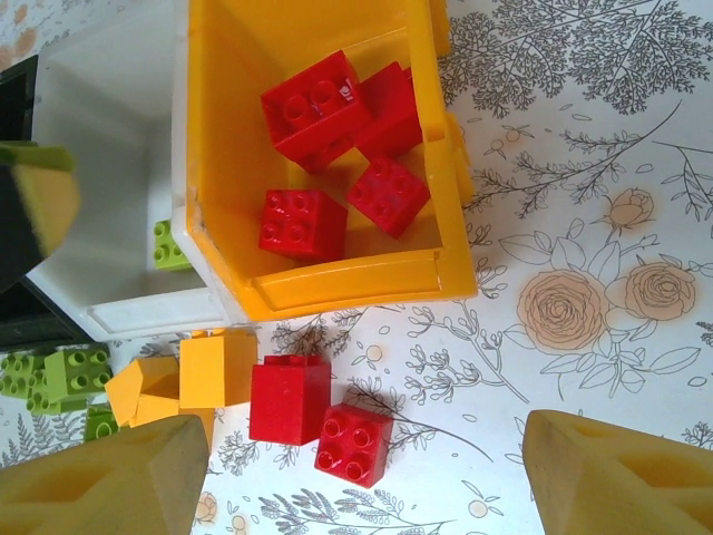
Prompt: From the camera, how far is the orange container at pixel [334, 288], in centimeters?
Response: 21.1cm from the camera.

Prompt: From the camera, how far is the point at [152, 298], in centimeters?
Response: 24.7cm from the camera.

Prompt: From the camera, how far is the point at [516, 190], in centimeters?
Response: 22.3cm from the camera.

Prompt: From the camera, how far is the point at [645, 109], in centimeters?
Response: 20.5cm from the camera.

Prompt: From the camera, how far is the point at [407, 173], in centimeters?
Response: 22.2cm from the camera.

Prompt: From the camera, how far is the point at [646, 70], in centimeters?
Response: 20.8cm from the camera.

